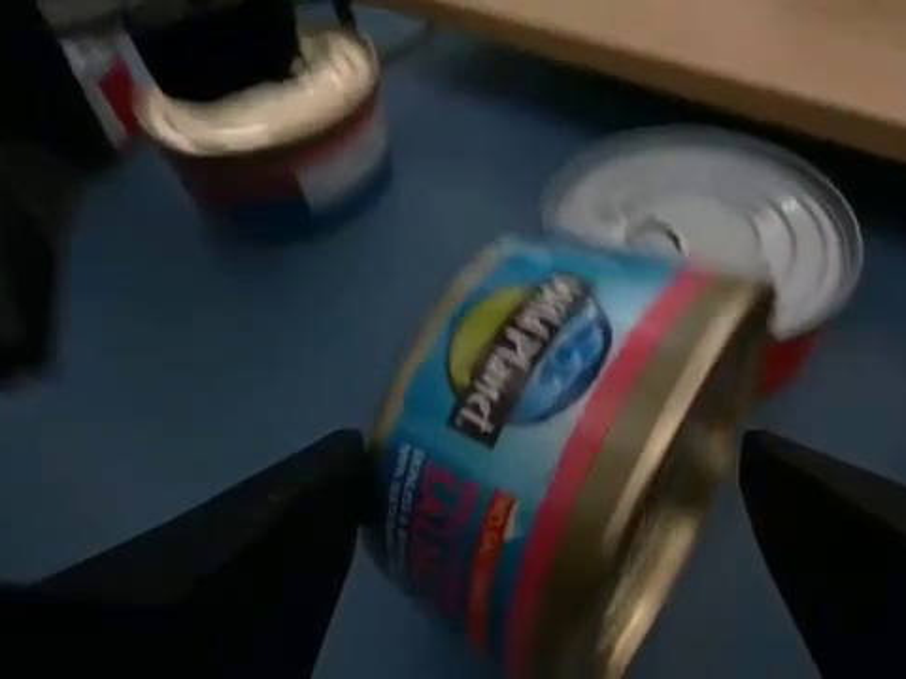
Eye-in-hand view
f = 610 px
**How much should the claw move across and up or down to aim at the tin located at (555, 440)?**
Left 0.3 centimeters, up 1.5 centimeters.

